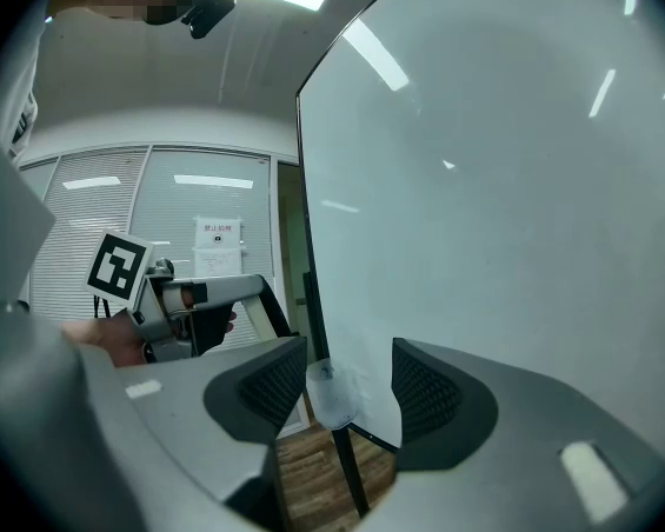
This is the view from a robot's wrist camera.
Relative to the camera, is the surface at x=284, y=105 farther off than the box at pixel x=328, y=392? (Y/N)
Y
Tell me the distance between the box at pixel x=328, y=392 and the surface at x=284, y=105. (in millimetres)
My estimate is 2637 mm.
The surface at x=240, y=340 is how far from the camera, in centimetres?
Roughly 115.1 cm.
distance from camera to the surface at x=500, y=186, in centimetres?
The depth is 10.4 cm.
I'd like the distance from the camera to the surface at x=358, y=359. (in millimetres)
Close to 265 mm.
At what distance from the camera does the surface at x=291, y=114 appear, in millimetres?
The surface at x=291, y=114 sits about 1697 mm away.
